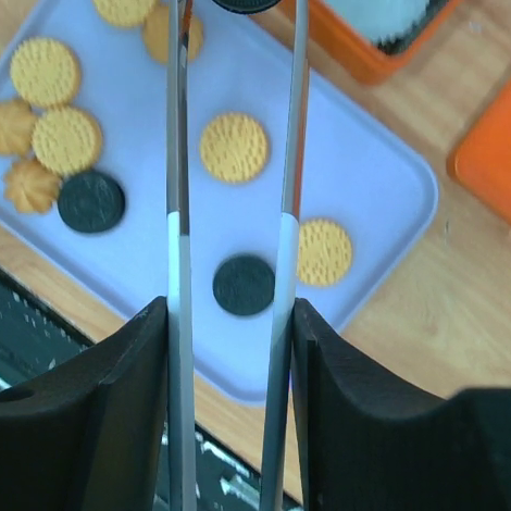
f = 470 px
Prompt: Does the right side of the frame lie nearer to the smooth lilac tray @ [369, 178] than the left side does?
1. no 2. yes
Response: 2

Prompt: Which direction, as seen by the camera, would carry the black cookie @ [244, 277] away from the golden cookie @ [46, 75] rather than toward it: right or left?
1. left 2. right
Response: 2

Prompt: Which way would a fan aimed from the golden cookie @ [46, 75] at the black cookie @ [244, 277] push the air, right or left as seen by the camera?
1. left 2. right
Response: 2

